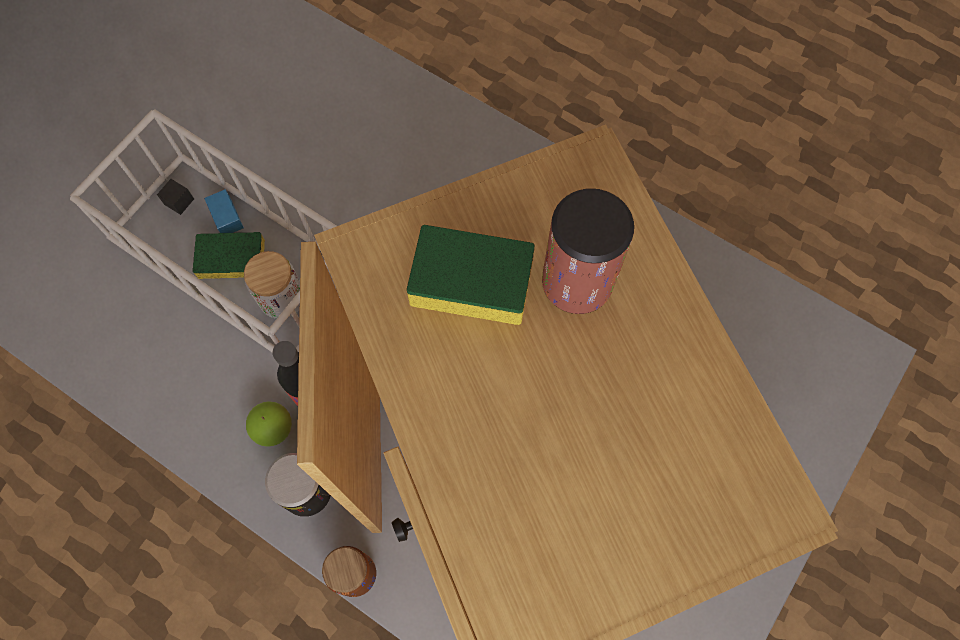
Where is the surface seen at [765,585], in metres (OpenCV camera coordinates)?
(0.408, 0.379, 1.213)

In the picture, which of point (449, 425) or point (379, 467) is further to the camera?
point (379, 467)

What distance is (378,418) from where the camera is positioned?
1.269 meters

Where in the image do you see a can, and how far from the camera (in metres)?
[294, 487], 1.153 metres

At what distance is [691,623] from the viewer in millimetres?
1196

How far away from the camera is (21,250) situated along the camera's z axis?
1.397 m

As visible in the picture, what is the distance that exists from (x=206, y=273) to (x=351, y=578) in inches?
21.69

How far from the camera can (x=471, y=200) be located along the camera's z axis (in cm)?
81.7

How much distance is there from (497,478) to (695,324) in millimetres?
229

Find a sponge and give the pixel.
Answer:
(470, 274)

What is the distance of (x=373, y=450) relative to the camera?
118.3 centimetres

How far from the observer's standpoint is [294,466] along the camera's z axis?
1163 mm

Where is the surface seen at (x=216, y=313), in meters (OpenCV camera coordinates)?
(-0.418, -0.010, 1.348)

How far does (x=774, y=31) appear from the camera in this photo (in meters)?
2.545

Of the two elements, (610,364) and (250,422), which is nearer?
(610,364)

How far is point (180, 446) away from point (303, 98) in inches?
25.04

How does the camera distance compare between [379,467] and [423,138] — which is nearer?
[379,467]

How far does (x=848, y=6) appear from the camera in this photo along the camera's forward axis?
8.454ft

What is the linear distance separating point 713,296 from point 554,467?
730 mm
